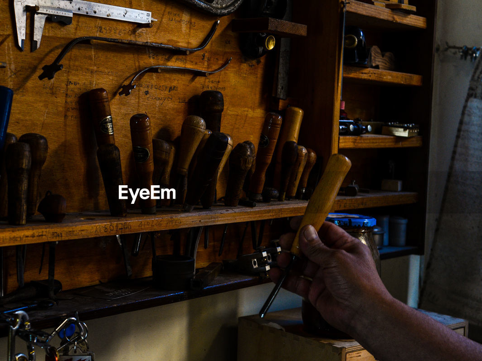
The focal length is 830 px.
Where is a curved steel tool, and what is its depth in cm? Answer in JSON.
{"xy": [90, 39], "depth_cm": 122.3}
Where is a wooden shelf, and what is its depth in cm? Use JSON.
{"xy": [160, 222], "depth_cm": 123.5}
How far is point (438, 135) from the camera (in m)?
1.797
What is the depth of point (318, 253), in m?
1.078
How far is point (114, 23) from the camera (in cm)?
127.1
